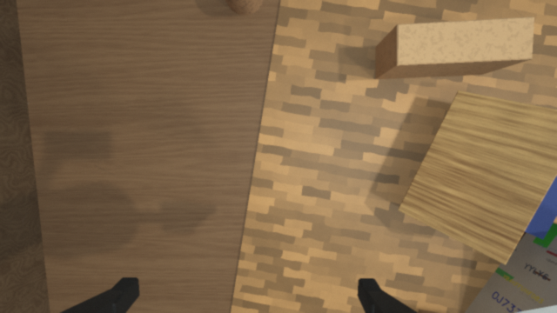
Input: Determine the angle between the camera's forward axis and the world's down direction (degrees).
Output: ~6 degrees
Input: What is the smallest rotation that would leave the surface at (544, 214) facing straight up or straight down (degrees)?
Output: ~0 degrees
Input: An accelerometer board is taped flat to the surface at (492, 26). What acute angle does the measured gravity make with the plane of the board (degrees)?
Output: ~90 degrees
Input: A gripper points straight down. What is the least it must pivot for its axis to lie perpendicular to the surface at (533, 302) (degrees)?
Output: ~90 degrees
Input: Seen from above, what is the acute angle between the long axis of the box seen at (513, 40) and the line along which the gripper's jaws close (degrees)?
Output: ~2 degrees
